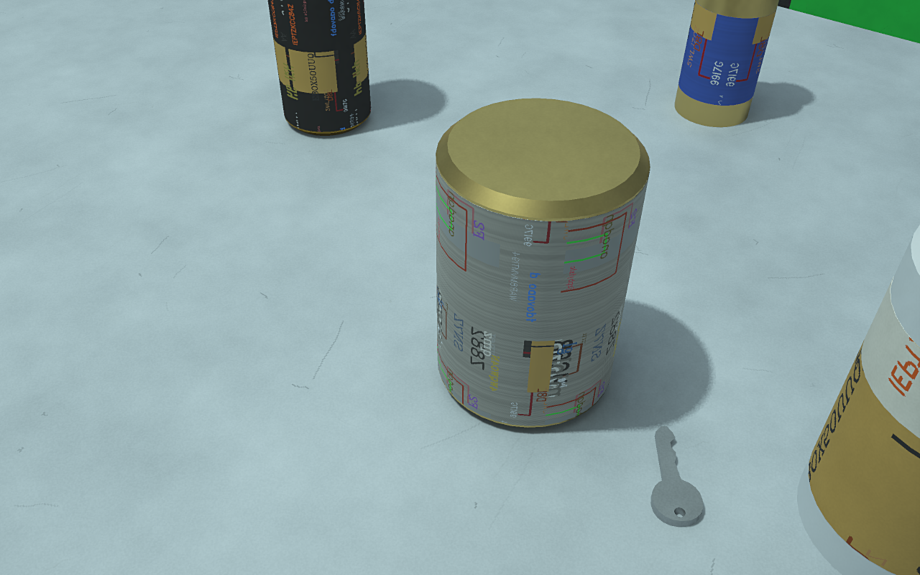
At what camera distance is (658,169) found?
0.476m

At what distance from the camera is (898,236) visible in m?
0.432

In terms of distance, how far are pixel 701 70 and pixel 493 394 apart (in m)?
0.276

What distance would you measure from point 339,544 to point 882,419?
0.596 ft

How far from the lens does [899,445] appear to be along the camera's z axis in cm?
24.7

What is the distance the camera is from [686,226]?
1.433 feet

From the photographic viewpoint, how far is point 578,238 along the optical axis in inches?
10.59

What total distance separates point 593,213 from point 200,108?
1.120 feet

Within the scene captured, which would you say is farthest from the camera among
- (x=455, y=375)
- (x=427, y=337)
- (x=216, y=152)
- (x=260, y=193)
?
(x=216, y=152)

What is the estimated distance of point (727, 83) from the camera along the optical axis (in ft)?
1.617

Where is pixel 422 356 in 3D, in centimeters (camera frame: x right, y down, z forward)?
(-1.6, 3.0, 36.4)

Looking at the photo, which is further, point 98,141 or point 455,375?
point 98,141

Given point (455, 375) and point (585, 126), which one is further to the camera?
point (455, 375)

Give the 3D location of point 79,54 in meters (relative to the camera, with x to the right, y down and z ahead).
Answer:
(-0.262, -0.160, 0.576)

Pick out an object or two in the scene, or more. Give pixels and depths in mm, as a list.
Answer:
- key (673, 487): 309 mm

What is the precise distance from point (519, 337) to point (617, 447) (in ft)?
0.222

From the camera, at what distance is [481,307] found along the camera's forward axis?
29.6cm

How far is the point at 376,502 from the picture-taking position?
0.307 m
